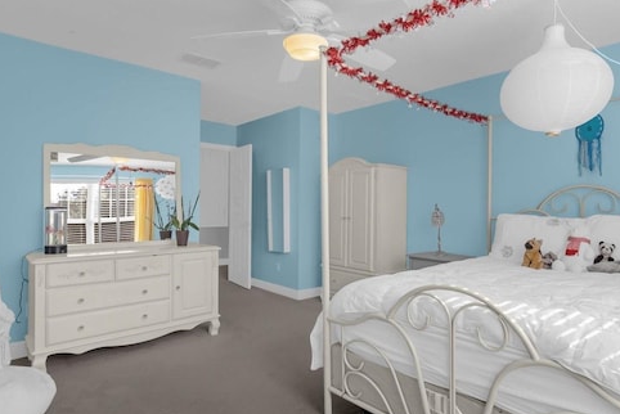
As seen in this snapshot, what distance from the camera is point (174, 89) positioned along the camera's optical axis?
4206mm

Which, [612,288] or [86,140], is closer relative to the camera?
[612,288]

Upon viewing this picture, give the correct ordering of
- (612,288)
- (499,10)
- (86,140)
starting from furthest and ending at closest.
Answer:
(86,140)
(499,10)
(612,288)

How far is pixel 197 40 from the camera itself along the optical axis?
3.28 m

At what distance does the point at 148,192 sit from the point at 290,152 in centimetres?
200

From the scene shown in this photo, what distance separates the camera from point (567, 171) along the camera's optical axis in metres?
3.25

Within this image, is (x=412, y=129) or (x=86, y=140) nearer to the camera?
(x=86, y=140)

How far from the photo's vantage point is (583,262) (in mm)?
2604

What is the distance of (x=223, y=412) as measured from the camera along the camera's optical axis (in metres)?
2.45

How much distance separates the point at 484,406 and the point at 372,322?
0.63 m

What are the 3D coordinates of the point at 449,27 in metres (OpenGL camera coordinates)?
(1.02, 1.31, -2.85)

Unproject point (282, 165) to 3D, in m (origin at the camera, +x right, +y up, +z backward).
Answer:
(-0.37, 0.58, -5.63)

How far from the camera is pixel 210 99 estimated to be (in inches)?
198

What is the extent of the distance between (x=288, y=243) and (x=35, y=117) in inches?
118

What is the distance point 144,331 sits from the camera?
11.7ft

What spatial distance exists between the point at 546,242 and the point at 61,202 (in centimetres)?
400

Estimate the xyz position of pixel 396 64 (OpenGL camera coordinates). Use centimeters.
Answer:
(80, 130, -362)

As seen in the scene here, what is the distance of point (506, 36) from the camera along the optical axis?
294 centimetres

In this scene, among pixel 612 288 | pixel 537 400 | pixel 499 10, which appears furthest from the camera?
pixel 499 10

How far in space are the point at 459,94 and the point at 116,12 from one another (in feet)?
10.3

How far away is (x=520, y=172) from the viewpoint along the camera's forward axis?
3564 mm

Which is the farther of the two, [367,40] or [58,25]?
[58,25]

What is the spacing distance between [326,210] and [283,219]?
3.32 metres
